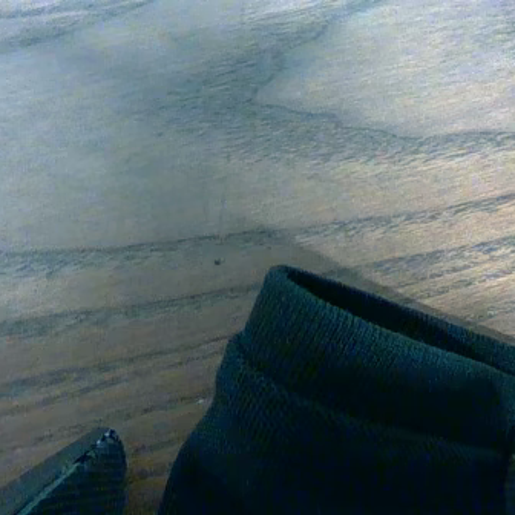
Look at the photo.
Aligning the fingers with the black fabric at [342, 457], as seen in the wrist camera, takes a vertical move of 0.3 centimetres down.
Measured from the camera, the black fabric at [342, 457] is 9.8 centimetres away.
